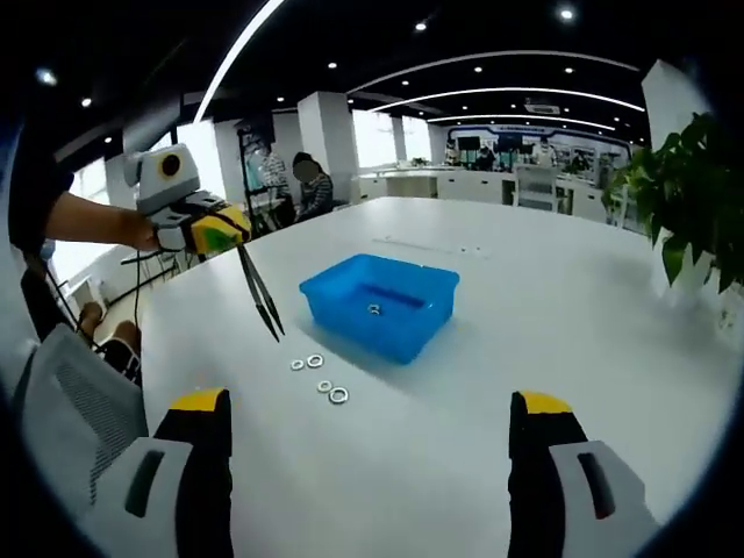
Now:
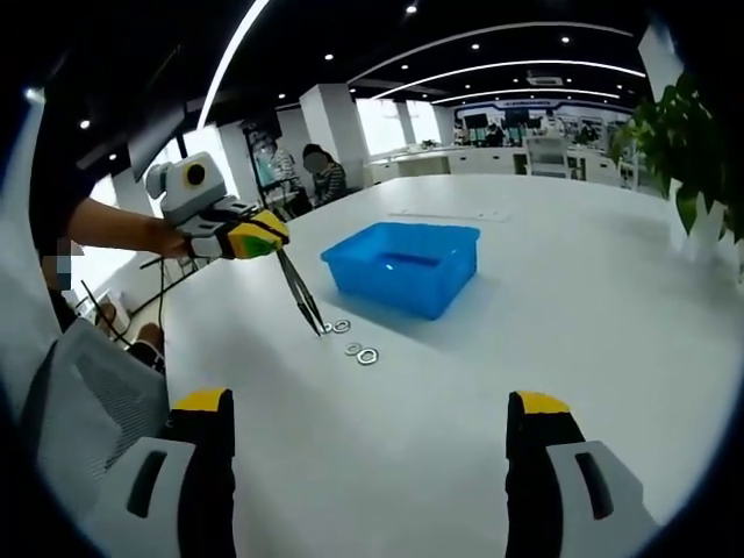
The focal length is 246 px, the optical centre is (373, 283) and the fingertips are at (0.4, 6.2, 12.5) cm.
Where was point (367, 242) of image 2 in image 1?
[347, 275]
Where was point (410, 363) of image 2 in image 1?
[381, 406]
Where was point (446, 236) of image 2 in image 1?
[426, 277]
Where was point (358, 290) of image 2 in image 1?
[334, 326]
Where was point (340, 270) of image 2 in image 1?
[317, 303]
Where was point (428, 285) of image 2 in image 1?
[403, 333]
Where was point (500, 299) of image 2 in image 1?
[473, 345]
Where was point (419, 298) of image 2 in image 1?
[393, 341]
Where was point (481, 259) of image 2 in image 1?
[458, 302]
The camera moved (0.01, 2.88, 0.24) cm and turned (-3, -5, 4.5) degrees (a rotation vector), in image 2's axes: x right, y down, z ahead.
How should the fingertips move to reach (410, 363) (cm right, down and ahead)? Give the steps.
In image 1: (381, 406)
Lens distortion: too large to triangulate
Depth ≈ 19.3 cm
Right of the camera ≈ 3.1 cm
Down from the camera ≈ 6.5 cm
From the fingertips = (right, down, depth) − fingertips = (3.1, 6.5, 19.3) − (0.4, 6.2, 12.5) = (2.7, 0.3, 6.8) cm
Between the fingers? no
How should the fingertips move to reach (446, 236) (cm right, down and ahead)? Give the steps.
In image 1: (426, 277)
Lens distortion: too large to triangulate
Depth ≈ 30.0 cm
Right of the camera ≈ 9.4 cm
Down from the camera ≈ -6.1 cm
From the fingertips = (right, down, depth) − fingertips = (9.4, -6.1, 30.0) − (0.4, 6.2, 12.5) = (9.0, -12.3, 17.5) cm
Between the fingers? no
